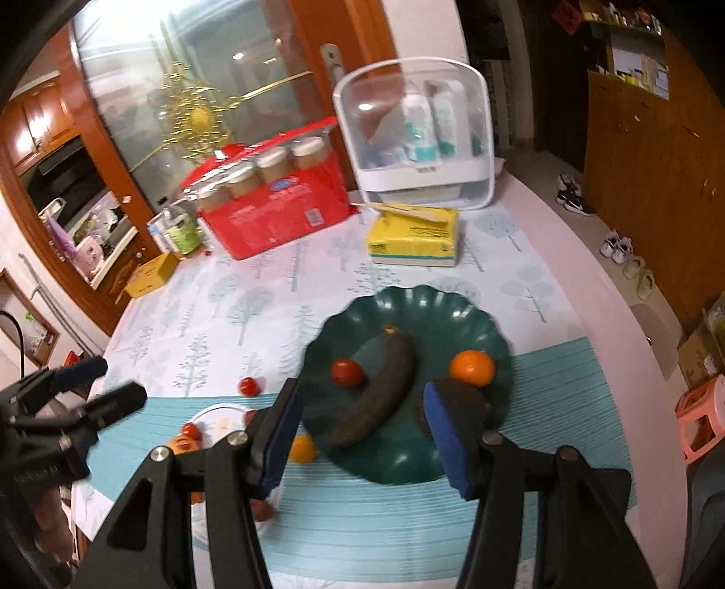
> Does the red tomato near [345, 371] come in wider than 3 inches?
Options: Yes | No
No
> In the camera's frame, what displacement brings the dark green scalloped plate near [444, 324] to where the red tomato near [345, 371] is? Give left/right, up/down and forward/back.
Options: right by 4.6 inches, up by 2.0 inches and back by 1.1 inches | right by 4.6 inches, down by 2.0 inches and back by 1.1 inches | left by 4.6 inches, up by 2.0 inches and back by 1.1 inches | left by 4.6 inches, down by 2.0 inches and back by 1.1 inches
left by 4.6 inches, down by 2.0 inches and back by 1.1 inches
